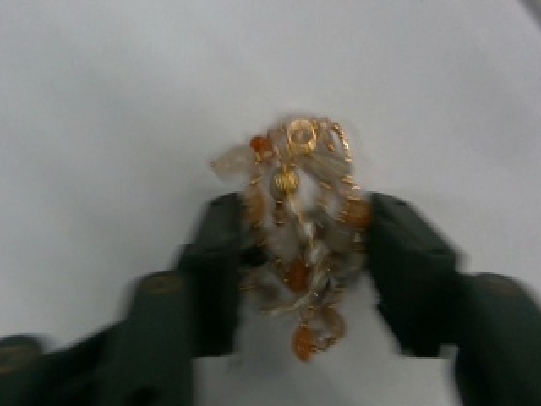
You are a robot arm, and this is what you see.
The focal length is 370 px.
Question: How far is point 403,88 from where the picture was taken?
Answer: It's roughly 10.8 centimeters from the lens.

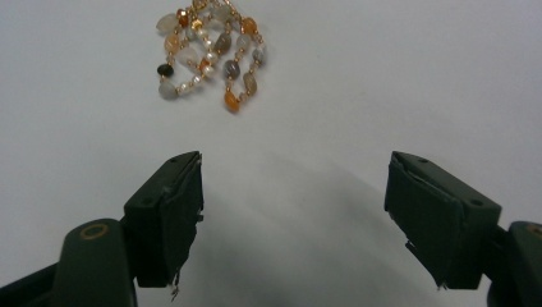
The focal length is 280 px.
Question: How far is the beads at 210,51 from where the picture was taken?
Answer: It's roughly 14.0 centimeters from the lens.

